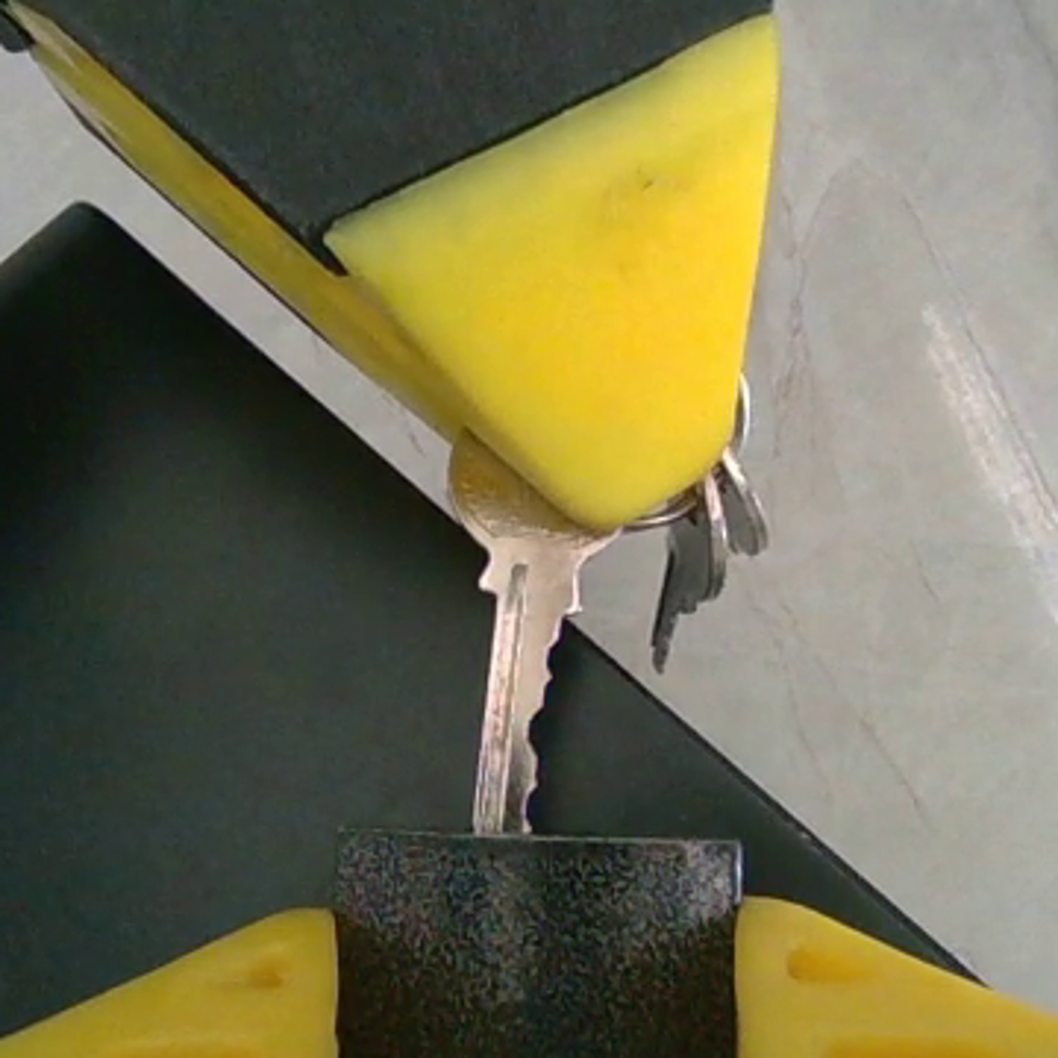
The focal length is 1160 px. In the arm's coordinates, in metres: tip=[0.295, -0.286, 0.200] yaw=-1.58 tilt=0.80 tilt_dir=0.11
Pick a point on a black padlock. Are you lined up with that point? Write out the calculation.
Black padlock: pixel (536, 1012)
Spot straight below the gripper: (539, 981)
Error right in the image ≈ 0.000 m
Error up in the image ≈ -0.002 m
Image right, in the arm's axes = (cos(yaw), sin(yaw)) = (cos(-1.58), sin(-1.58)) = (-0.009, -1.000)
Image up, in the arm's axes = (-sin(yaw), cos(yaw)) = (1.000, -0.009)
Move = error right × image right + error up × image up = 0.000 × (-0.009, -1.000) + (-0.002) × (1.000, -0.009) = (-0.002, 0.000) m
New position = tip + move = (0.295, -0.286) + (-0.002, 0.000) = (0.293, -0.286) m
Length of the move = √((-0.002)² + 0.000²) = 0.002 m
Lined up (within 0.02 m)? 0.002 < 0.02, so yes
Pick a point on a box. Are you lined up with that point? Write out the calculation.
Box: pixel (48, 601)
Spot straight below the gripper: (539, 981)
Error right in the image ≈ -0.051 m
Error up in the image ≈ 0.036 m
Image right, in the arm's axes = (cos(yaw), sin(yaw)) = (cos(-1.58), sin(-1.58)) = (-0.009, -1.000)
Image up, in the arm's axes = (-sin(yaw), cos(yaw)) = (1.000, -0.009)
Move = error right × image right + error up × image up = -0.051 × (-0.009, -1.000) + 0.036 × (1.000, -0.009) = (0.036, 0.051) m
New position = tip + move = (0.295, -0.286) + (0.036, 0.051) = (0.331, -0.235) m
Length of the move = √(0.036² + 0.051²) = 0.062 m
Lined up (within 0.02 m)? 0.062 ≥ 0.02, so no
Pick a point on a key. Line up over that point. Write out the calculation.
Key: pixel (512, 689)
Spot straight below the gripper: (539, 981)
Error right in the image ≈ -0.002 m
Error up in the image ≈ 0.023 m
Image right, in the arm's axes = (cos(yaw), sin(yaw)) = (cos(-1.58), sin(-1.58)) = (-0.009, -1.000)
Image up, in the arm's axes = (-sin(yaw), cos(yaw)) = (1.000, -0.009)
Move = error right × image right + error up × image up = -0.002 × (-0.009, -1.000) + 0.023 × (1.000, -0.009) = (0.023, 0.002) m
New position = tip + move = (0.295, -0.286) + (0.023, 0.002) = (0.318, -0.284) m
Length of the move = √(0.023² + 0.002²) = 0.023 m
Lined up already (within 0.02 m)? 0.023 ≥ 0.02, so no
